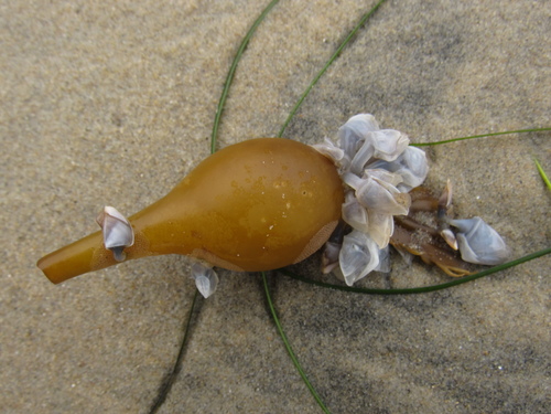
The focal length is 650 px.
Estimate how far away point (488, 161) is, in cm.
27.9
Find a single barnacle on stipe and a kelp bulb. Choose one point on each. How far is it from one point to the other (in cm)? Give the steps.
Single barnacle on stipe: pixel (116, 232), depth ≈ 21.5 cm
Kelp bulb: pixel (225, 213), depth ≈ 22.3 cm
Difference across the image ≈ 3.6 cm
Depth difference = 22.3 - 21.5 = 0.8 cm
Distance = √(difference across the image² + depth difference²) = √(3.6² + 0.8²) = 3.7 cm
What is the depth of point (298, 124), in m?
0.289
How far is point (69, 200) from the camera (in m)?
0.280
